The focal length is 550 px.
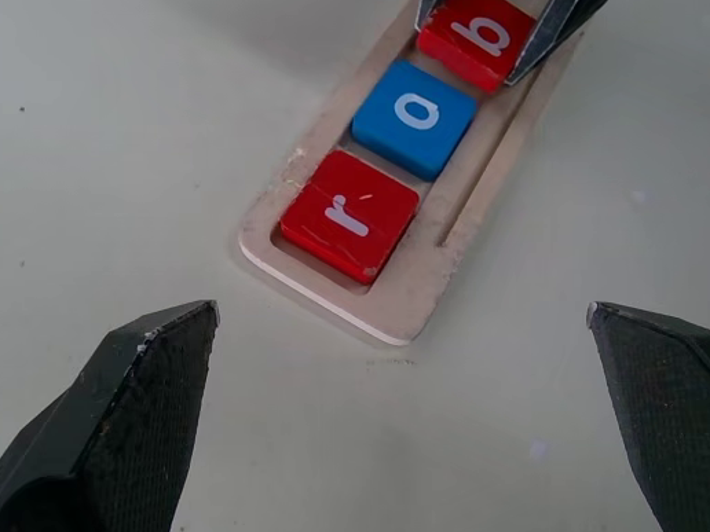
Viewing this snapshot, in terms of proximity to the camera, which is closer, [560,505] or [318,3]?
[560,505]

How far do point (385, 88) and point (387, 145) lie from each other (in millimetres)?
20

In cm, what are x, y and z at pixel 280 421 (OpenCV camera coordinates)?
(-1.9, 3.9, 13.6)

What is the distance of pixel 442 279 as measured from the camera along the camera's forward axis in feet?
0.512

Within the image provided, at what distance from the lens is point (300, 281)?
15.0 centimetres

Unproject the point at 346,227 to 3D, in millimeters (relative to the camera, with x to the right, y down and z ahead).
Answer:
(-3, -11, 153)

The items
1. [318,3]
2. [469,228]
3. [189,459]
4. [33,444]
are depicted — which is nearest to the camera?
[33,444]

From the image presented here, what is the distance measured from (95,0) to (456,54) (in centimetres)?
12.0

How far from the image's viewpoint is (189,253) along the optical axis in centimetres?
15.3

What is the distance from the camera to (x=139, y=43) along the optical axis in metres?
0.177

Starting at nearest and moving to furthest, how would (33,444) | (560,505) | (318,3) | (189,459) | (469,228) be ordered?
1. (33,444)
2. (189,459)
3. (560,505)
4. (469,228)
5. (318,3)

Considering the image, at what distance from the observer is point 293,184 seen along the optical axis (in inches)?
6.28

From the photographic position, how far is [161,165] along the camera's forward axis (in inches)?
6.37

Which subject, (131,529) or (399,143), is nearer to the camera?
(131,529)

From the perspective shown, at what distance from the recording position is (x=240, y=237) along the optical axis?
0.152 metres

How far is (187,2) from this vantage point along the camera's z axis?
18.6 cm

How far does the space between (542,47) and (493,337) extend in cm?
9.3

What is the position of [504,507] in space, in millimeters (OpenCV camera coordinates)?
(38, 62, 137)

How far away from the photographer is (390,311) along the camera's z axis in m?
0.150

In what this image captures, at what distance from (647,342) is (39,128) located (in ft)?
0.547

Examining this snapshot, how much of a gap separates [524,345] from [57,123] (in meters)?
0.153

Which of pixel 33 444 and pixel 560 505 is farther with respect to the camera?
pixel 560 505
